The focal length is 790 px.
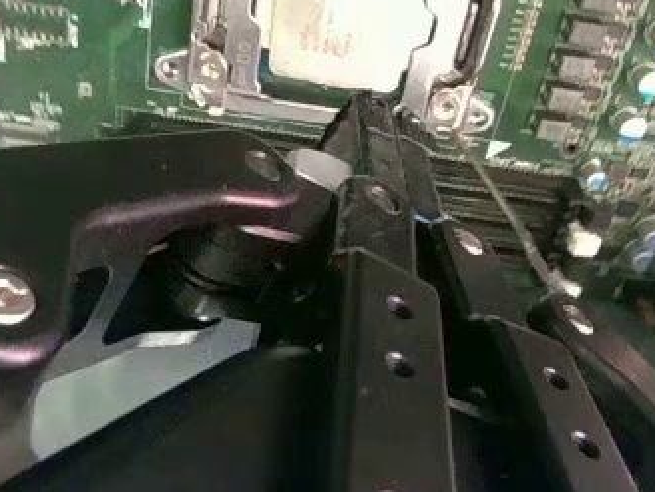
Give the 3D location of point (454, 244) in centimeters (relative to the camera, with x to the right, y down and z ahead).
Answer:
(1.9, 0.0, 12.2)

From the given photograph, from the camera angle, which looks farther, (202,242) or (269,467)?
(202,242)

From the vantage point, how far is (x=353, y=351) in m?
0.081

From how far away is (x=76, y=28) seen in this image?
223 millimetres

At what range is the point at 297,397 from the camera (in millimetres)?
82

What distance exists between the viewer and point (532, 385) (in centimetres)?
9.0

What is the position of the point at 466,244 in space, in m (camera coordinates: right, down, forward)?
(0.022, 0.000, 0.125)

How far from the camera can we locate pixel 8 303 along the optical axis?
6.9 centimetres

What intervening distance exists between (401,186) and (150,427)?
2.79 inches

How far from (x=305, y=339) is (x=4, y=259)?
37 mm

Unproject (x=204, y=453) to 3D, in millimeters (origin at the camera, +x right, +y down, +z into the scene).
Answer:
(-11, 18, 71)

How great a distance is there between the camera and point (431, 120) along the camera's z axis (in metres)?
0.236

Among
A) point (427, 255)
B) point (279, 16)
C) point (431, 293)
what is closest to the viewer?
point (431, 293)

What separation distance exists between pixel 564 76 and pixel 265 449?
0.181m

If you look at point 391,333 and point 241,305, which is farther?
point 241,305

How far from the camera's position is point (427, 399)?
80 millimetres

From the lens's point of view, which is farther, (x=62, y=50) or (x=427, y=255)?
(x=62, y=50)

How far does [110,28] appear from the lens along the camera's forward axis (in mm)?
223

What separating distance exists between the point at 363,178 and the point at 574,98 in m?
0.129

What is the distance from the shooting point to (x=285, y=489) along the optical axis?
0.071 meters

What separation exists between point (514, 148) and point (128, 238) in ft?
0.585

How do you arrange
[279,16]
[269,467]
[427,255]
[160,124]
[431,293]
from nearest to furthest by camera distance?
1. [269,467]
2. [431,293]
3. [427,255]
4. [279,16]
5. [160,124]

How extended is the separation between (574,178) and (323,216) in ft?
0.511
